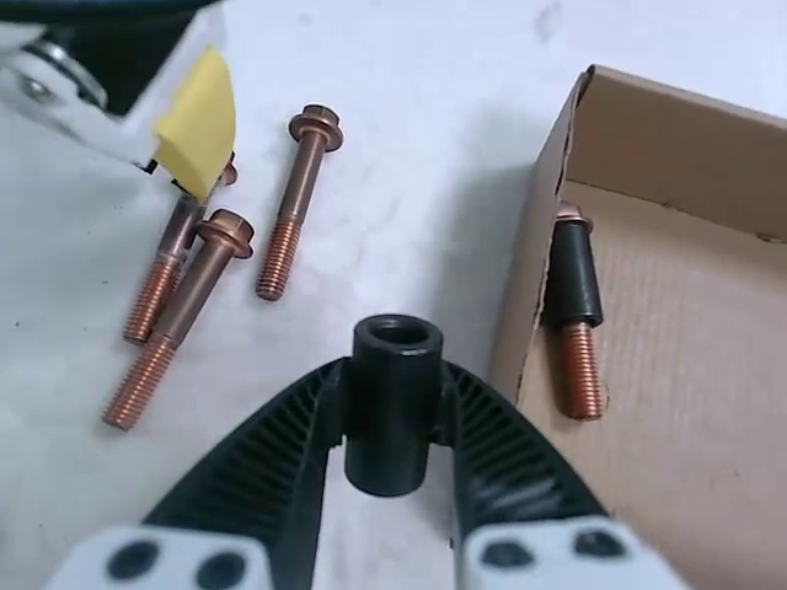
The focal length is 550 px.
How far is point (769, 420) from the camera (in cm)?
19.9
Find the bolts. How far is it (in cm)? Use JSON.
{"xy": [293, 203], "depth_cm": 20.2}
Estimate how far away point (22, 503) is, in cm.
15.8
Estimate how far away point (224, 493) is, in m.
0.088
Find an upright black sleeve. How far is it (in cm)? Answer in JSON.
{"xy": [394, 400], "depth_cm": 11.8}
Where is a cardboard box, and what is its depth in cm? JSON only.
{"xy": [664, 135], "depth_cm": 19.2}
